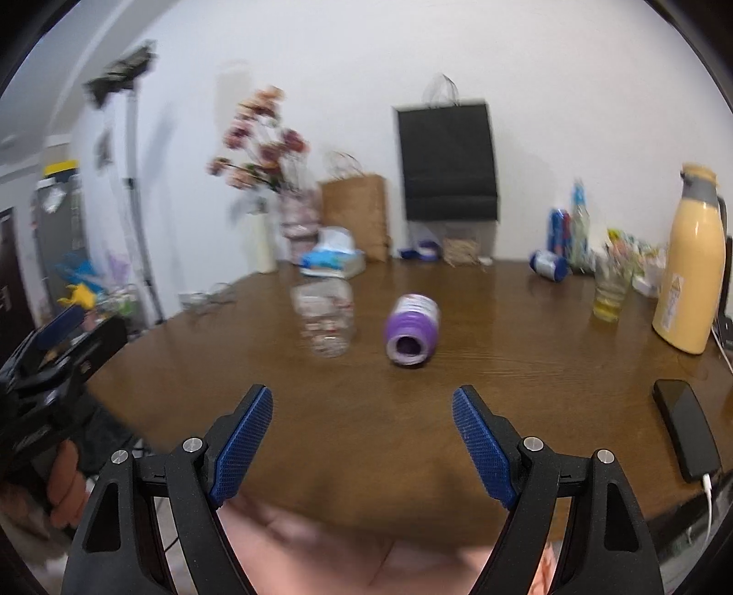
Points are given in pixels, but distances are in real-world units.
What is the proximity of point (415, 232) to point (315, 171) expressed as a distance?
0.392 m

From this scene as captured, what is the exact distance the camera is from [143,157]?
1049 mm

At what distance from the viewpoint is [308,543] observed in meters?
0.145

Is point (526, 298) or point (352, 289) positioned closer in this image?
point (526, 298)

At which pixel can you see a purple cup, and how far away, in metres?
(412,337), 0.314 metres

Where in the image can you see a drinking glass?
(609, 293)

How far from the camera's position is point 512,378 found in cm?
28.6

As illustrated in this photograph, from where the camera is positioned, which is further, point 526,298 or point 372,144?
point 372,144

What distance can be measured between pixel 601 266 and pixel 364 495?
50.9 cm

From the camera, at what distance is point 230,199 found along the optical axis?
3.275 ft

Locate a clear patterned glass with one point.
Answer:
(326, 321)

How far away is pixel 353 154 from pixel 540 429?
2.842ft

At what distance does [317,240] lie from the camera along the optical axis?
0.875 m

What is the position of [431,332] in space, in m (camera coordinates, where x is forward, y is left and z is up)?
(0.322, -0.081, -0.025)

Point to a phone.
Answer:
(687, 428)

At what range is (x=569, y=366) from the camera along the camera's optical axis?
0.284 metres

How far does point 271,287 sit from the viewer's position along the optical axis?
0.692 m

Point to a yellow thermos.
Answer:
(692, 261)

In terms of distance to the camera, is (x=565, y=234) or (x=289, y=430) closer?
(x=289, y=430)

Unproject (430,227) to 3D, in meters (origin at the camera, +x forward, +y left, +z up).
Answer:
(0.821, -0.211, 0.259)

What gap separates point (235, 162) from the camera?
36.29 inches

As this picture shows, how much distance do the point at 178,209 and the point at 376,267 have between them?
1.066 m
